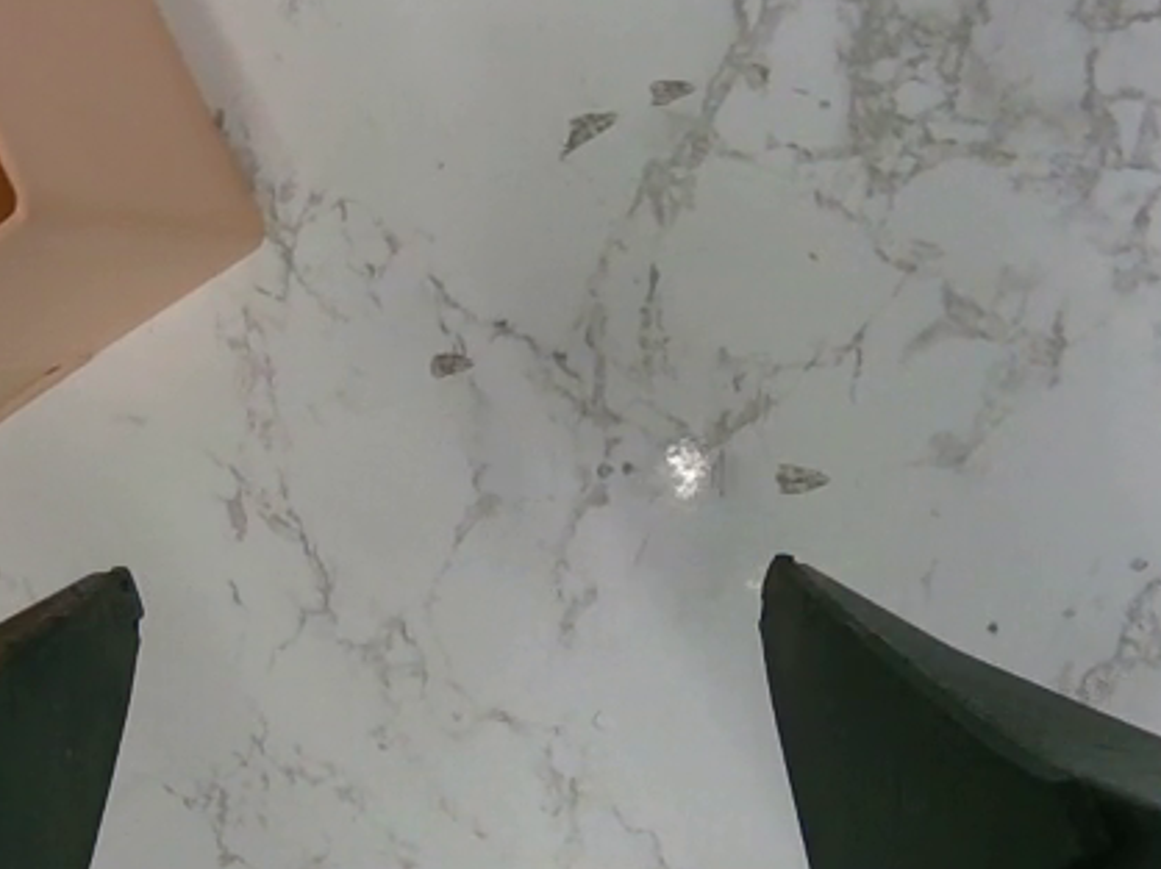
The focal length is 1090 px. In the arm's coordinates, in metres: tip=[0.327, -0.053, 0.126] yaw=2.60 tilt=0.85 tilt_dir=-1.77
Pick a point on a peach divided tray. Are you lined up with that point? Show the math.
Peach divided tray: at (6, 26)
Going straight down, the gripper lands at: (626, 496)
Offset right in the picture: about -0.105 m
Offset up in the picture: about 0.097 m
Picture right, in the arm's axes = (cos(yaw), sin(yaw)) = (cos(2.60), sin(2.60)) = (-0.857, 0.516)
Picture up, in the arm's axes = (-sin(yaw), cos(yaw)) = (-0.516, -0.857)
Move = offset right * picture right + offset up * picture up = -0.105 * (-0.857, 0.516) + 0.097 * (-0.516, -0.857) = (0.040, -0.137) m
New position = tip + move = (0.327, -0.053) + (0.040, -0.137) = (0.367, -0.190) m
Length of the move = sqrt(0.040^2 + (-0.137)^2) = 0.143 m
Lined up (within 0.02 m)? 0.143 >= 0.02, so no
